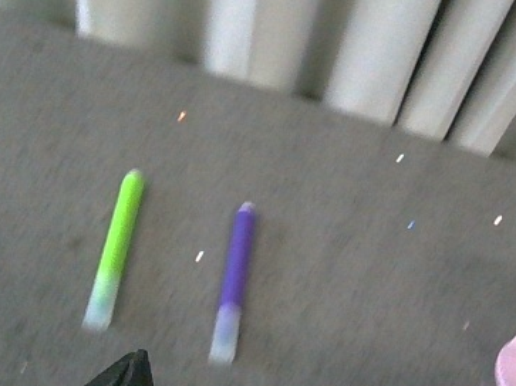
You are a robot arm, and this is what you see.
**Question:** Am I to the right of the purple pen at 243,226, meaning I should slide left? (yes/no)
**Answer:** Yes

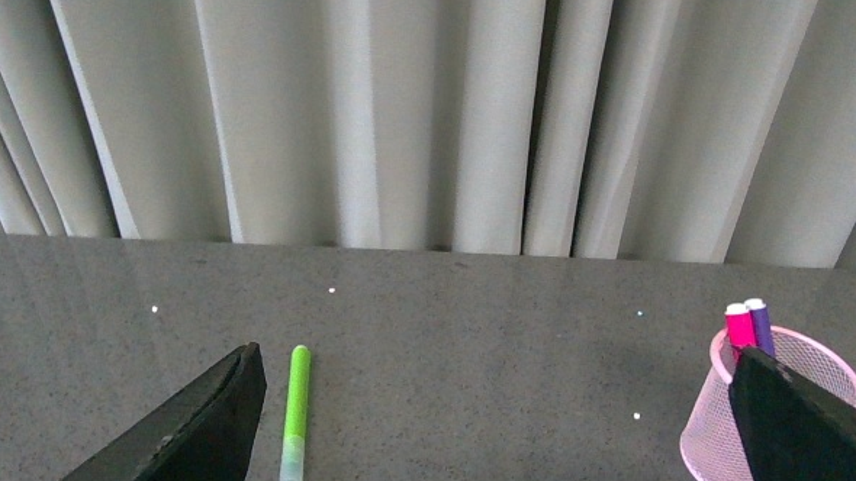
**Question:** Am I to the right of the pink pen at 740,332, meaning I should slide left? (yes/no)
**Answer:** No

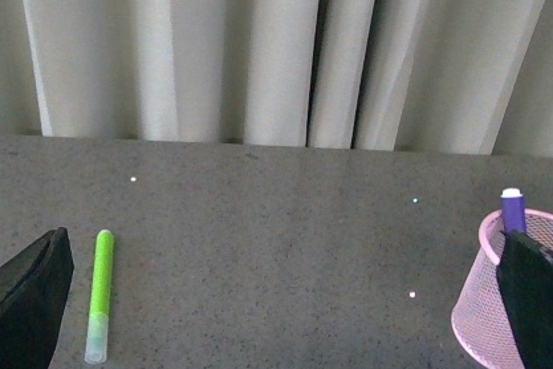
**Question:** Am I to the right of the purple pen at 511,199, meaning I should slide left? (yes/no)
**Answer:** No

